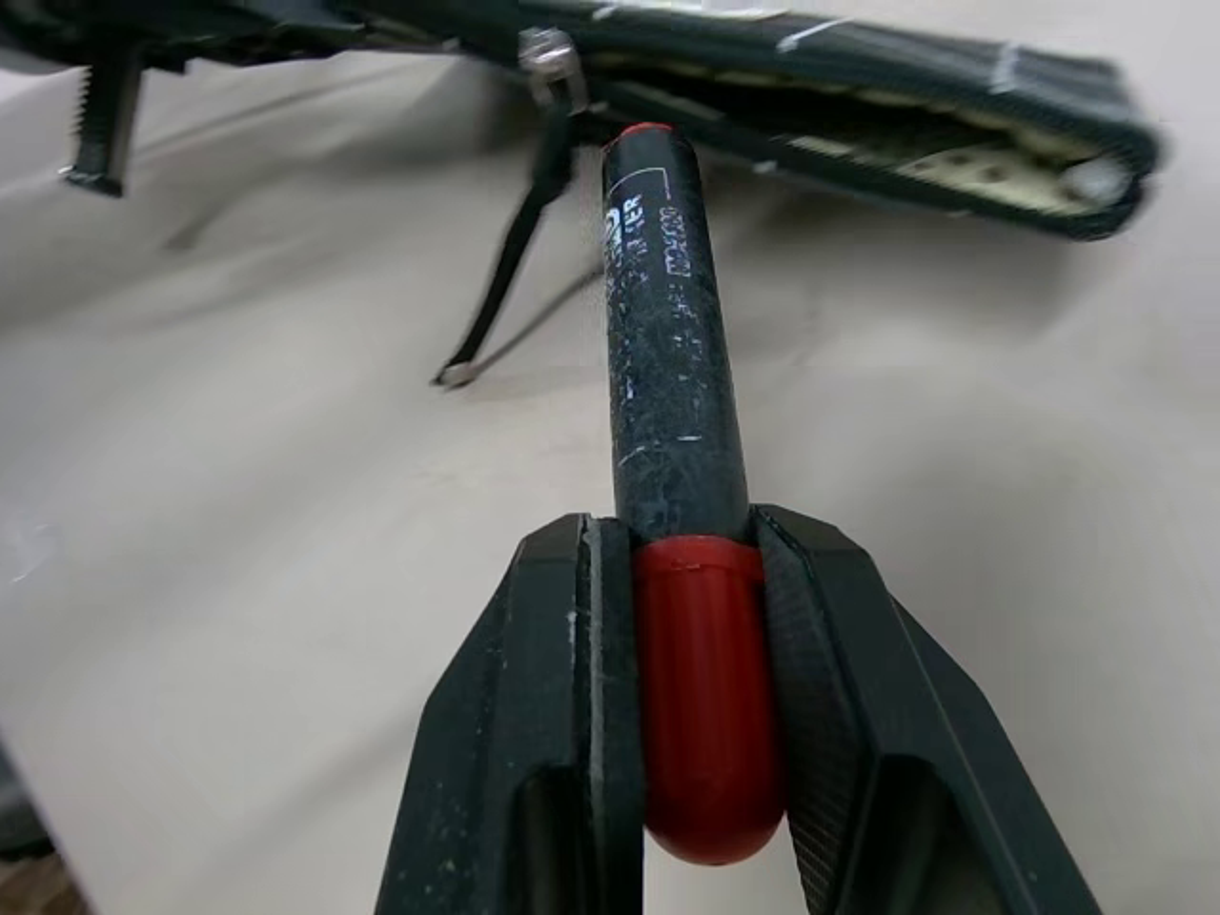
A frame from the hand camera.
Width-wise, the red marker comes in at 16 mm.
